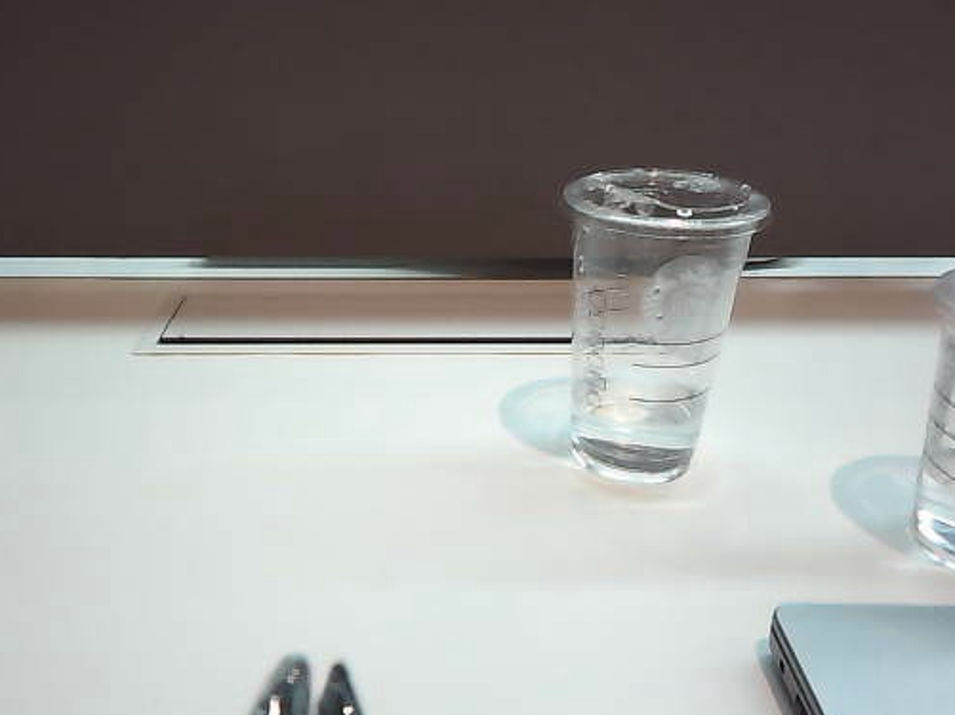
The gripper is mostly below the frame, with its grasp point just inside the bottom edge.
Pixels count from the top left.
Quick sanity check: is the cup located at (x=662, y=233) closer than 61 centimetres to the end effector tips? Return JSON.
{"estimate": true}
